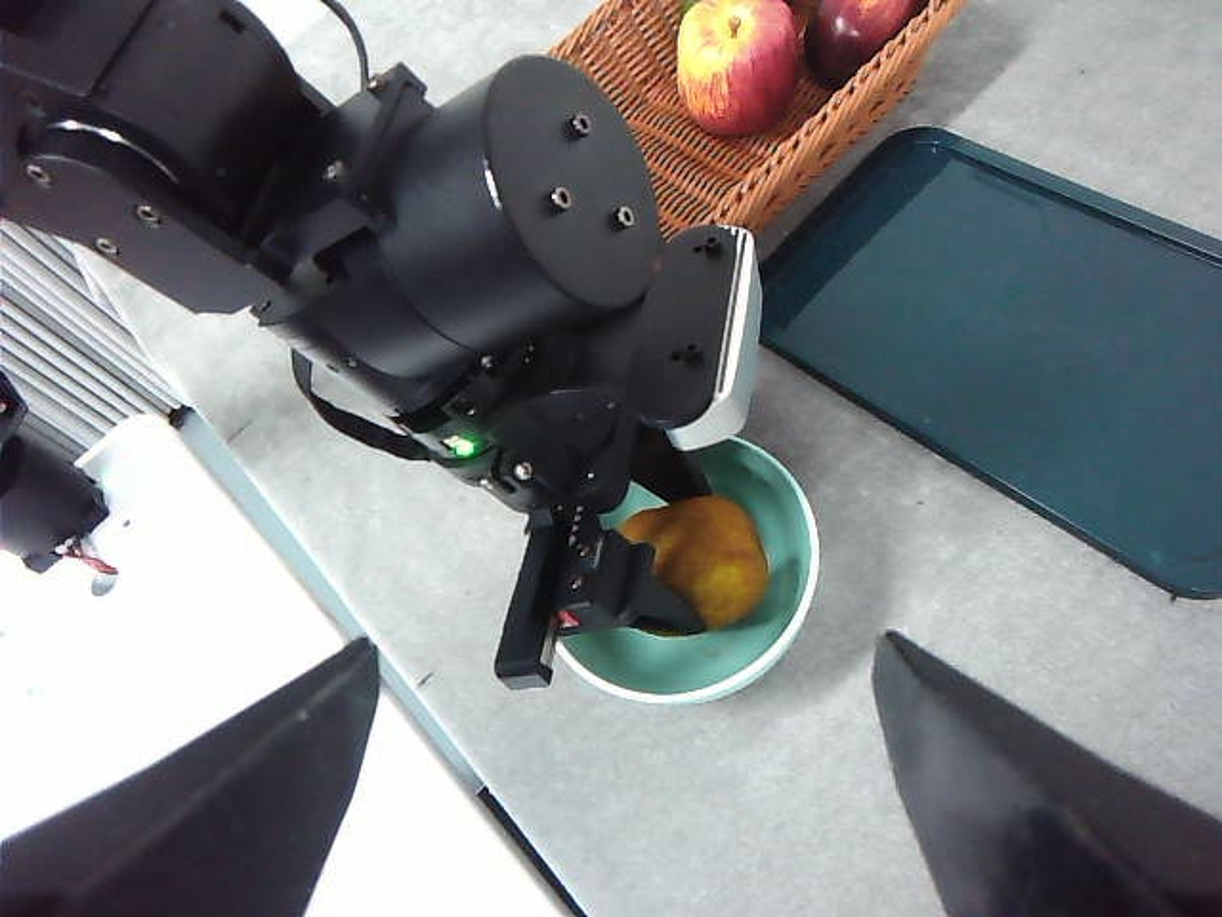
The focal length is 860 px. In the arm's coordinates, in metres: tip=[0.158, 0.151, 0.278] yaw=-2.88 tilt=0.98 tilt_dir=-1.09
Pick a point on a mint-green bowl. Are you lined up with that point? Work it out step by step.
Mint-green bowl: pixel (642, 667)
Spot straight below the gripper: (833, 888)
Gap right in the image: about -0.066 m
Gap up in the image: about 0.082 m
Image right, in the arm's axes = (cos(yaw), sin(yaw)) = (cos(-2.88), sin(-2.88)) = (-0.966, -0.259)
Image up, in the arm's axes = (-sin(yaw), cos(yaw)) = (0.259, -0.966)
Move = gap right * image right + gap up * image up = -0.066 * (-0.966, -0.259) + 0.082 * (0.259, -0.966) = (0.085, -0.062) m
New position = tip + move = (0.158, 0.151) + (0.085, -0.062) = (0.243, 0.089) m
Distance to move = sqrt(0.085^2 + (-0.062)^2) = 0.105 m
Lined up (within 0.02 m)? 0.105 >= 0.02, so no
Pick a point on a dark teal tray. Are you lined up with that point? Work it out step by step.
Dark teal tray: pixel (1016, 316)
Spot straight below the gripper: (833, 888)
Gap right in the image: about 0.119 m
Gap up in the image: about 0.244 m
Image right, in the arm's axes = (cos(yaw), sin(yaw)) = (cos(-2.88), sin(-2.88)) = (-0.966, -0.259)
Image up, in the arm's axes = (-sin(yaw), cos(yaw)) = (0.259, -0.966)
Move = gap right * image right + gap up * image up = 0.119 * (-0.966, -0.259) + 0.244 * (0.259, -0.966) = (-0.052, -0.267) m
New position = tip + move = (0.158, 0.151) + (-0.052, -0.267) = (0.106, -0.116) m
Distance to move = sqrt((-0.052)^2 + (-0.267)^2) = 0.272 m
Lined up (within 0.02 m)? 0.272 >= 0.02, so no
